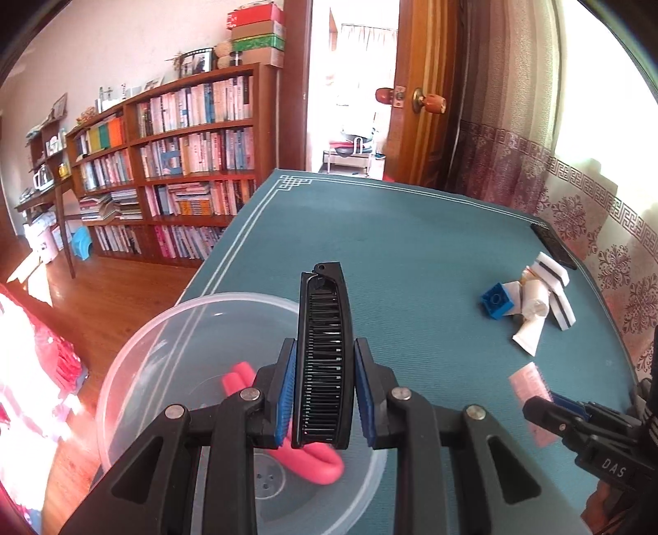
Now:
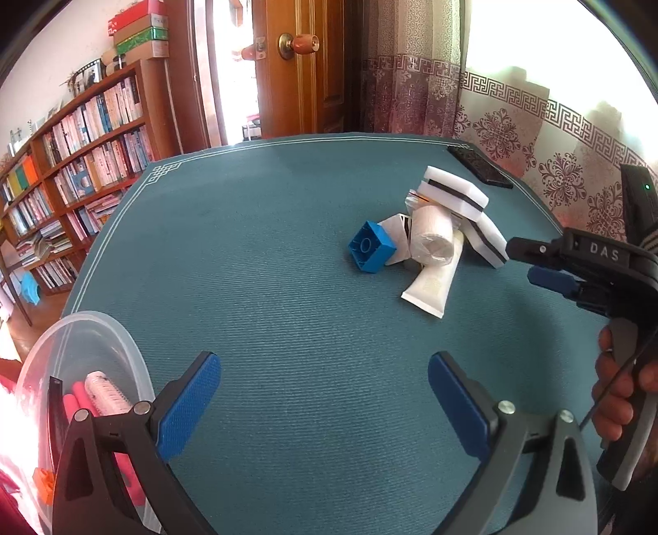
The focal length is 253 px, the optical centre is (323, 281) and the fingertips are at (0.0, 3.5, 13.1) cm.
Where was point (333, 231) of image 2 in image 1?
[464, 282]
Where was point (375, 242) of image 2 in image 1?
[504, 298]
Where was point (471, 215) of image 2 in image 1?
[557, 291]
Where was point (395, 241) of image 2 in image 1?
[513, 300]
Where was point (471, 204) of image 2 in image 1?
[561, 284]
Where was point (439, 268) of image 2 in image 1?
[535, 323]
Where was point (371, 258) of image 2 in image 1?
[500, 309]
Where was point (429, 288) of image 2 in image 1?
[529, 336]
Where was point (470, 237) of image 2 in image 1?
[553, 305]
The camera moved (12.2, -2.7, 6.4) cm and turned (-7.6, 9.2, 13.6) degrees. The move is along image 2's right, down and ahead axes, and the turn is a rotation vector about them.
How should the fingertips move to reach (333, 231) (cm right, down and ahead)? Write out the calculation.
Match in image 1: (464, 282)
Lens distortion: too large to triangulate
Depth ≈ 25.9 cm
Right of the camera = (x - centre x) × depth / focal length = (333 - 323) × 25.9 / 253 = 1.0 cm
Down from the camera = (y - centre y) × depth / focal length = (231 - 281) × 25.9 / 253 = -5.1 cm
Offset = (right, down, depth) - fingertips = (1.0, -5.1, 25.9) - (0.0, 3.5, 13.1) = (1.0, -8.6, 12.8) cm
If I closed now, would that point be between the fingertips? no
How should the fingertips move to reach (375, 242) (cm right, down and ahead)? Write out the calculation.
Match in image 1: (504, 298)
Lens distortion: too large to triangulate
Depth ≈ 20.9 cm
Right of the camera = (x - centre x) × depth / focal length = (375 - 323) × 20.9 / 253 = 4.3 cm
Down from the camera = (y - centre y) × depth / focal length = (242 - 281) × 20.9 / 253 = -3.2 cm
Offset = (right, down, depth) - fingertips = (4.3, -3.2, 20.9) - (0.0, 3.5, 13.1) = (4.3, -6.7, 7.8) cm
If I closed now, would that point be between the fingertips? no
